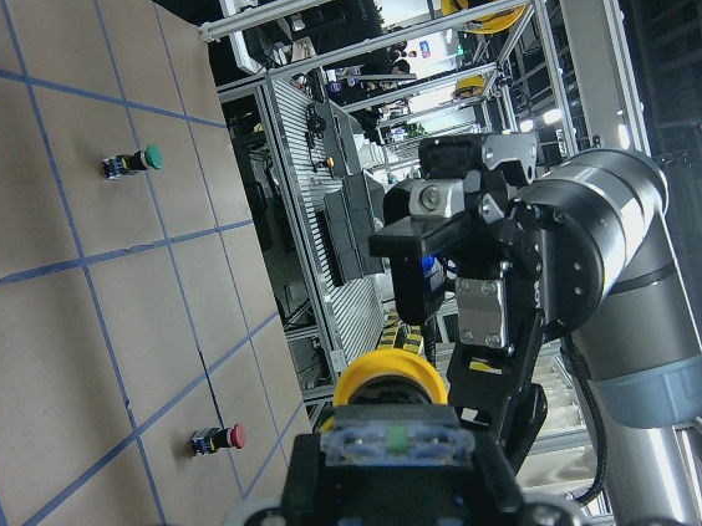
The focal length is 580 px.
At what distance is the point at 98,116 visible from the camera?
874 millimetres

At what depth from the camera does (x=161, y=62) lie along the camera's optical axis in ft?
3.750

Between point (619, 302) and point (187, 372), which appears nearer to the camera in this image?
point (619, 302)

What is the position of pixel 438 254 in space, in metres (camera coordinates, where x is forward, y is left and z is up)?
(0.249, -0.038, 0.004)

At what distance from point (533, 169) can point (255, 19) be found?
4.002ft

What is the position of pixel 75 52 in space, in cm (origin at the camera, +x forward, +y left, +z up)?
(85.0, 40.9, 31.2)

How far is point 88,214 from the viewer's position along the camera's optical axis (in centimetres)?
79.0

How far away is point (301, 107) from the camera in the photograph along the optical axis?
94.05 inches

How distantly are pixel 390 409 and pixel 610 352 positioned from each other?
28.8 cm

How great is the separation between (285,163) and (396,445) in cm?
191.7

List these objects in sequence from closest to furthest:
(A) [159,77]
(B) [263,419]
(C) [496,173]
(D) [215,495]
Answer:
(C) [496,173] → (D) [215,495] → (A) [159,77] → (B) [263,419]

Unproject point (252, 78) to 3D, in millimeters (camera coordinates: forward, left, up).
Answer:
(1955, 336, 626)

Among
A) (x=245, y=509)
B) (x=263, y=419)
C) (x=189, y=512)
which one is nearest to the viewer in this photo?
(x=189, y=512)

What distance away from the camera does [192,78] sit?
128.9 cm

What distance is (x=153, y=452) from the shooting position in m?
0.807

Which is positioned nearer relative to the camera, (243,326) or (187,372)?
(187,372)

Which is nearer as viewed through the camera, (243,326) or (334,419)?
(334,419)

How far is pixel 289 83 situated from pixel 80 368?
1748mm

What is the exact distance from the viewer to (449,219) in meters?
0.201

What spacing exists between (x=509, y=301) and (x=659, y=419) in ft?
0.698

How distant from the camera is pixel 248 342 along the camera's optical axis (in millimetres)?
1237

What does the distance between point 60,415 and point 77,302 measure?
5.69 inches

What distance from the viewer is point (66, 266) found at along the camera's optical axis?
71.9 centimetres
